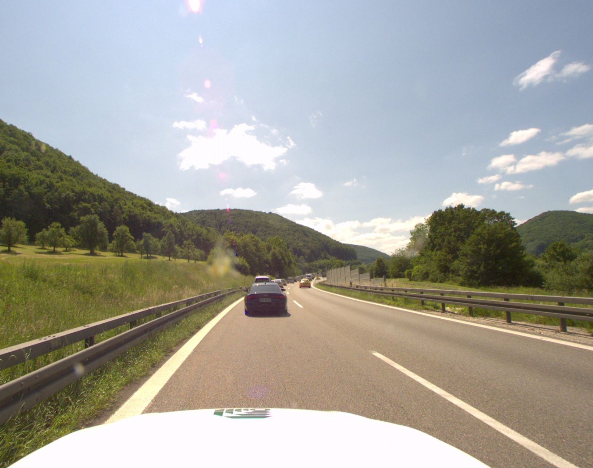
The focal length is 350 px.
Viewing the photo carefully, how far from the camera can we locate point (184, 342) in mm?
7977

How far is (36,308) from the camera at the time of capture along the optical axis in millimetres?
8529

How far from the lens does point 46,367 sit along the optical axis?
359 cm

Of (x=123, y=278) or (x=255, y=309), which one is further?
(x=123, y=278)

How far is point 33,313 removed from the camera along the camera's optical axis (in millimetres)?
8067

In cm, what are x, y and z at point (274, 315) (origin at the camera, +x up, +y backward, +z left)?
(-343, -1457, 99)

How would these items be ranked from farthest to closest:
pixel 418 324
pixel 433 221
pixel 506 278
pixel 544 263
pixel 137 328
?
pixel 433 221
pixel 544 263
pixel 506 278
pixel 418 324
pixel 137 328

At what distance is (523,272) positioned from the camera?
5703 centimetres

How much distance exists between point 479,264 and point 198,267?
43.1m

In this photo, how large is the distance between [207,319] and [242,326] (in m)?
2.00

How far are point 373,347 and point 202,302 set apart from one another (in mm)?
8040

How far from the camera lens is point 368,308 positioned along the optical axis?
1813 centimetres

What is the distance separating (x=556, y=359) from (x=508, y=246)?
5610cm

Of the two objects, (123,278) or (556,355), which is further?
(123,278)

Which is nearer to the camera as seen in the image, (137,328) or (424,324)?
(137,328)

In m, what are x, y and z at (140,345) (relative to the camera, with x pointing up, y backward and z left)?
(-2.12, -6.14, 3.03)

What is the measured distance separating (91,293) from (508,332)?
1594cm

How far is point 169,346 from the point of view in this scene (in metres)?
6.98

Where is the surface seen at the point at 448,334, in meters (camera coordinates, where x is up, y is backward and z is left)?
(-2.69, -9.85, -3.94)

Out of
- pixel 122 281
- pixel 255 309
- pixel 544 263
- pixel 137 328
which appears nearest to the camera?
pixel 137 328

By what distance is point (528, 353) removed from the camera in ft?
24.8

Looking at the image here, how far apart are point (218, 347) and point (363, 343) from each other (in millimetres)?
3427

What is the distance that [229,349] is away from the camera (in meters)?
7.32
